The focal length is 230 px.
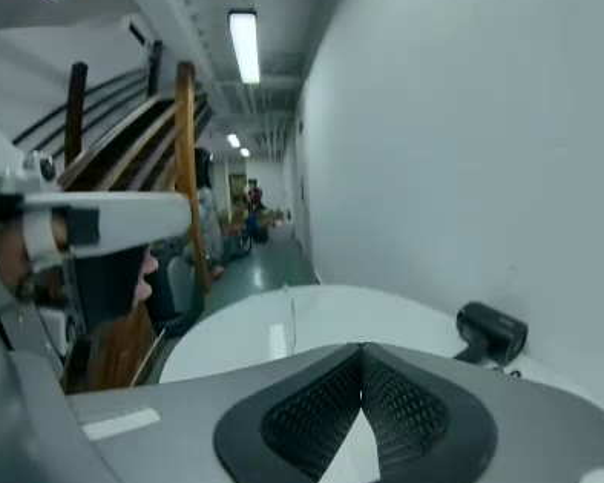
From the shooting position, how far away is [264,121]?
376.2 cm

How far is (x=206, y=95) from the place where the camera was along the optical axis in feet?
9.440

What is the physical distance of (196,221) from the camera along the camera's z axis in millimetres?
2360

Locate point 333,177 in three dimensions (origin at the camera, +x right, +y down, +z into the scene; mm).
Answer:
(195, -421, 1471)

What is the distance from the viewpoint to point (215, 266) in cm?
298.1

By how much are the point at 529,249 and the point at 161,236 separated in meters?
0.457

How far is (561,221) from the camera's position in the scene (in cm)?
19.5

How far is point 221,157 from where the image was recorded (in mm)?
3970

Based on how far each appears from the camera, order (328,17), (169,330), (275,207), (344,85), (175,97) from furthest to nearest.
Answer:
(275,207) > (175,97) > (169,330) > (328,17) > (344,85)

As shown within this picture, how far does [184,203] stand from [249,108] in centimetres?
389.6

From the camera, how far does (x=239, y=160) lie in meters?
4.061

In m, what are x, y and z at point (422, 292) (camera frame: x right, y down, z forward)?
(0.335, 0.149, 0.589)

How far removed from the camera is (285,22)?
66.65 inches

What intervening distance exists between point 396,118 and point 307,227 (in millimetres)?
2384

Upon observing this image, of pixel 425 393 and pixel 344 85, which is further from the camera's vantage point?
pixel 344 85

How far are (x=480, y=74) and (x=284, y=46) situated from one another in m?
2.612

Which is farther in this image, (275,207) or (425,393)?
(275,207)

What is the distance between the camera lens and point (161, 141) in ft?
5.699

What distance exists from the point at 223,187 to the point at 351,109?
3.533 meters

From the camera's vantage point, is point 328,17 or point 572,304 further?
point 328,17

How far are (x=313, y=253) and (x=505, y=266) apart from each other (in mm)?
2368

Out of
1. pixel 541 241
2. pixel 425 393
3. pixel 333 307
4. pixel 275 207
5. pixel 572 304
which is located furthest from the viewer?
pixel 275 207

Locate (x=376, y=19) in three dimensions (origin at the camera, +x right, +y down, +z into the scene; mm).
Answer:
(229, -855, 638)
